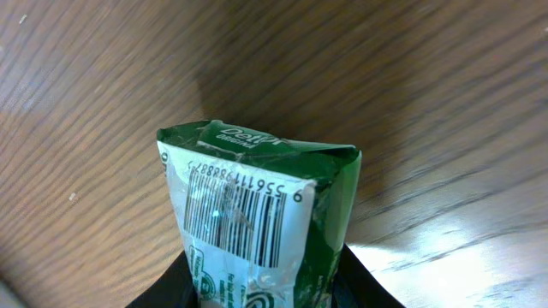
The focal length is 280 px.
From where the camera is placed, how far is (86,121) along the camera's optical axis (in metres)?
0.11

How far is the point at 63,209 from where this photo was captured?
0.13 meters

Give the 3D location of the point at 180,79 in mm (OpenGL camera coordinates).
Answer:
(-32, 25, -97)

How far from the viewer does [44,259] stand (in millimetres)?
151

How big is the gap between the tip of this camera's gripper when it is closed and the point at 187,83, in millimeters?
66

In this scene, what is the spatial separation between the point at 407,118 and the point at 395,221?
0.115 feet

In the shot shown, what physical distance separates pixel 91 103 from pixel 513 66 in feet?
0.46

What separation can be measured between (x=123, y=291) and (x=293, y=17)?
0.15 meters

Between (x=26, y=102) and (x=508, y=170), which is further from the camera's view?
(x=26, y=102)

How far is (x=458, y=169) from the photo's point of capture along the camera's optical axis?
0.08 meters

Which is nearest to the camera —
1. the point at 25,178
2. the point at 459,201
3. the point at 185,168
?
the point at 185,168

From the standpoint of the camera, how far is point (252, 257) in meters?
0.06

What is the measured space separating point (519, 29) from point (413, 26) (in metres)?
0.03

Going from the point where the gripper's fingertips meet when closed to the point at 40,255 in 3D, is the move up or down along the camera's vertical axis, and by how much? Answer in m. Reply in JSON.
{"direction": "down", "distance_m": 0.022}

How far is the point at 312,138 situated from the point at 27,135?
0.421 feet

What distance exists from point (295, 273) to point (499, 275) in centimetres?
7.7

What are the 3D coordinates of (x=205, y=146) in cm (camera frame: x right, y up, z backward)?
(-1.6, 0.1, -6.7)

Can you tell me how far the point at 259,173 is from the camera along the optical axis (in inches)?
2.21

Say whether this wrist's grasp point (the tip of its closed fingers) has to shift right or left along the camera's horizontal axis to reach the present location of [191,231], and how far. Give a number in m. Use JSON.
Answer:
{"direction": "left", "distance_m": 0.019}

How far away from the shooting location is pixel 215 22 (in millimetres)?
88

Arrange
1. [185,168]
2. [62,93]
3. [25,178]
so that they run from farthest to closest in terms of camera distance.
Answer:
1. [25,178]
2. [62,93]
3. [185,168]

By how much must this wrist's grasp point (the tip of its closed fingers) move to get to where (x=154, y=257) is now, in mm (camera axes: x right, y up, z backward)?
(-54, -14, -34)

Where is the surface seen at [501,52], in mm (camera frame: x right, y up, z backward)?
(60, 26, -71)

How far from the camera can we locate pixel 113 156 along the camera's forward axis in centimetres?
11.5

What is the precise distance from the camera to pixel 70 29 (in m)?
0.10

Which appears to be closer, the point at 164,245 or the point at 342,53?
the point at 342,53

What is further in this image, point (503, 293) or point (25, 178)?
point (25, 178)
